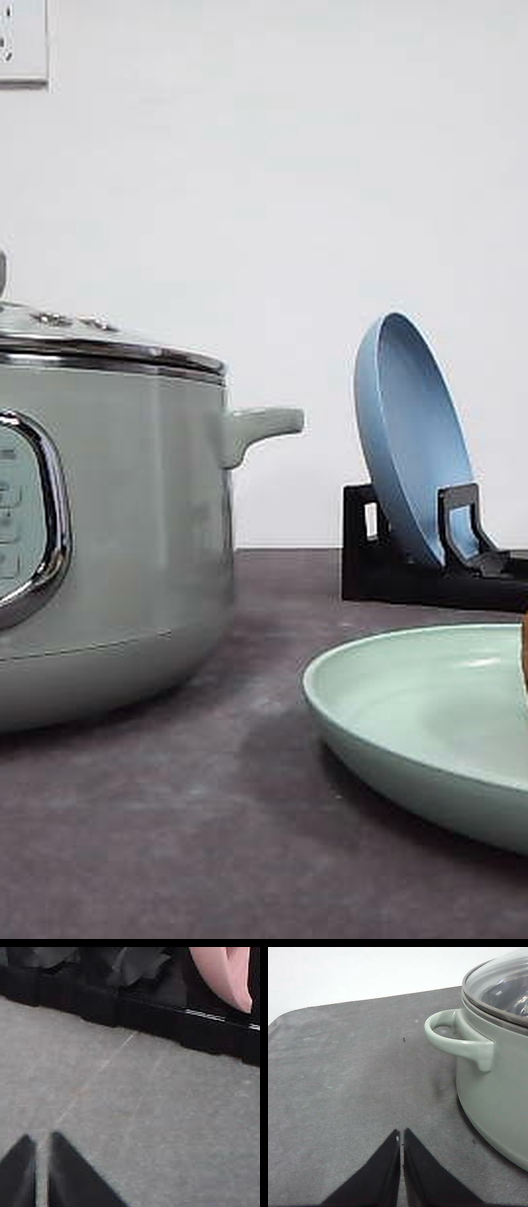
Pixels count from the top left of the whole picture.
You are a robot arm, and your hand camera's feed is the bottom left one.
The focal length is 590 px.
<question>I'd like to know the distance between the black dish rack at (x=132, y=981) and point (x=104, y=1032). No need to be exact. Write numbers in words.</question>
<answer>Four centimetres.</answer>
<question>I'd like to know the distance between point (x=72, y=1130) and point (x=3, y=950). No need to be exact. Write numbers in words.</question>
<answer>Nineteen centimetres.</answer>
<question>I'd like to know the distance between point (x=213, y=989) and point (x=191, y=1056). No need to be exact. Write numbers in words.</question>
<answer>Five centimetres.</answer>
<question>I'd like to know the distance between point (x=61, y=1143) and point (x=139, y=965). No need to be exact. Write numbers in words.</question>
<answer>Twenty-eight centimetres.</answer>
